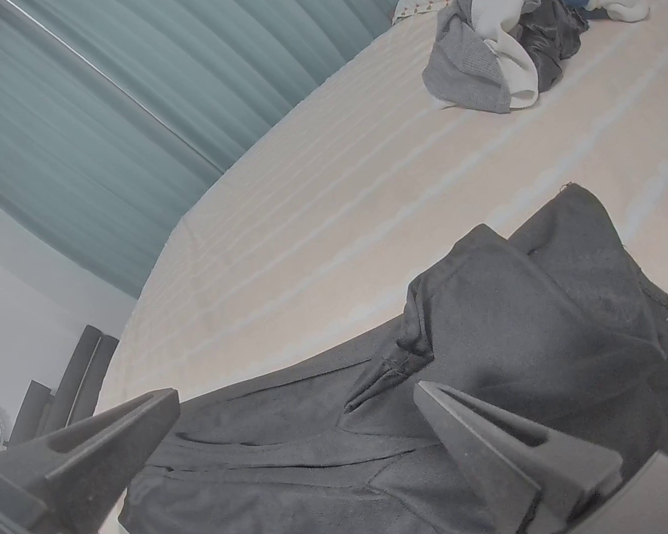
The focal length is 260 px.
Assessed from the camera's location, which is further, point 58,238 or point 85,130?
point 58,238

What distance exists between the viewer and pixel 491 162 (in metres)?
0.227

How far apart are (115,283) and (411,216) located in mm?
2663

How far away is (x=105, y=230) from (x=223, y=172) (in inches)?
44.18

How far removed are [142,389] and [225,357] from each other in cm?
30.4

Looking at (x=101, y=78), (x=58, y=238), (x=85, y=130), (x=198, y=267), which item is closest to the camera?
(x=198, y=267)

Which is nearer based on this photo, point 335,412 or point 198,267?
point 335,412

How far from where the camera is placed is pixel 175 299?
1.881 feet

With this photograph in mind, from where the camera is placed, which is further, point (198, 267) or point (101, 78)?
point (101, 78)

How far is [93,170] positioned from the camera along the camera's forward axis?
1205 millimetres

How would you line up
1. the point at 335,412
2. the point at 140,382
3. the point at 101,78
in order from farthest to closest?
1. the point at 101,78
2. the point at 140,382
3. the point at 335,412

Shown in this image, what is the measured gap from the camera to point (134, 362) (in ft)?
1.739

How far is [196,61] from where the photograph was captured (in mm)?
1010

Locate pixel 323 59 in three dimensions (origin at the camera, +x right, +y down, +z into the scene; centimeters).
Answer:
(-1.5, -111.1, 115.8)

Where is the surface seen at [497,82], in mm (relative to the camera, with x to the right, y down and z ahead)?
(189, -199, 228)

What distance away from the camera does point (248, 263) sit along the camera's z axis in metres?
0.424

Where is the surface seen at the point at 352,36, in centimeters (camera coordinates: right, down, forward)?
(14.5, -121.7, 109.7)

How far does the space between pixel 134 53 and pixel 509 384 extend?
1.814 m

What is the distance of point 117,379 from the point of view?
55.4 centimetres

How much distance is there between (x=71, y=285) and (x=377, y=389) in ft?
8.672

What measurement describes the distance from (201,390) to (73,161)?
1.954m

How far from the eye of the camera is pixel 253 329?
0.310 meters

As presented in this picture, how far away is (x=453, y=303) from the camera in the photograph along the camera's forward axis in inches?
6.70
